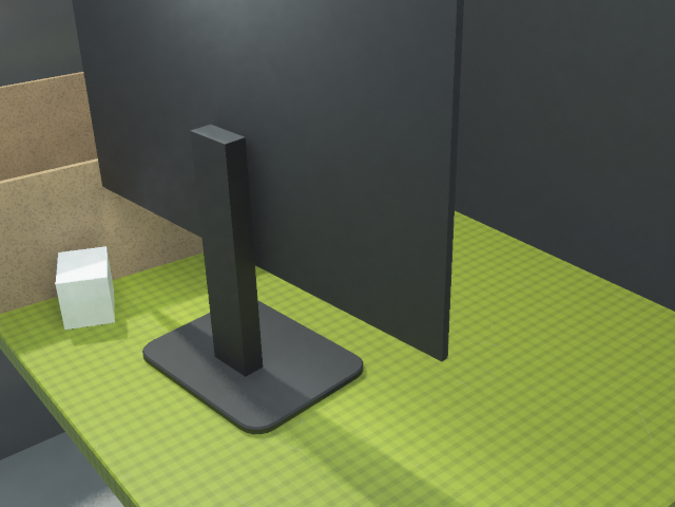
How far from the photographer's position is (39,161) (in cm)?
144.8

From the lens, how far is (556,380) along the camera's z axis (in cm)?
94.4

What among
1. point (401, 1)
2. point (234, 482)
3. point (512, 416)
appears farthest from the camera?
point (512, 416)

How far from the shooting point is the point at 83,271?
1048mm

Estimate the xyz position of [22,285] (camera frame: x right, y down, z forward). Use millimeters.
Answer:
(-398, 41, 1095)

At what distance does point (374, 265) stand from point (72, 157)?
0.88 meters

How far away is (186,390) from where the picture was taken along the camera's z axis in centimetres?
93.9

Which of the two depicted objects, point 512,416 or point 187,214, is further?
point 187,214

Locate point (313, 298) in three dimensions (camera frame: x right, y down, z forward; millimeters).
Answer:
(-30, 57, 1109)

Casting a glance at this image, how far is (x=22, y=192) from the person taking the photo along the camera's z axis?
104.8cm

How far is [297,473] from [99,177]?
0.48m

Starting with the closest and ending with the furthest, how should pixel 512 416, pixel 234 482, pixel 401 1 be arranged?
1. pixel 401 1
2. pixel 234 482
3. pixel 512 416

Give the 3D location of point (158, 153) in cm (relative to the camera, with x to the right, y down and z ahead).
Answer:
(-19.9, -11.1, 96.6)

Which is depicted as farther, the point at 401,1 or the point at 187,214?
the point at 187,214

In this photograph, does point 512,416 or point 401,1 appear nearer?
point 401,1

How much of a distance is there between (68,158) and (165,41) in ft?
2.17

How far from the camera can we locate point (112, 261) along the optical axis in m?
1.15

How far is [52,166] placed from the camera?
4.801ft

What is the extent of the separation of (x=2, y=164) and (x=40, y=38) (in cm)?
55.1

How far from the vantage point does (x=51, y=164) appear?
4.793ft

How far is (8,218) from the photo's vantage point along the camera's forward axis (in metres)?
1.05

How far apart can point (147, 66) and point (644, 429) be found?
25.04 inches

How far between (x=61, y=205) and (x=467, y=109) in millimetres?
680
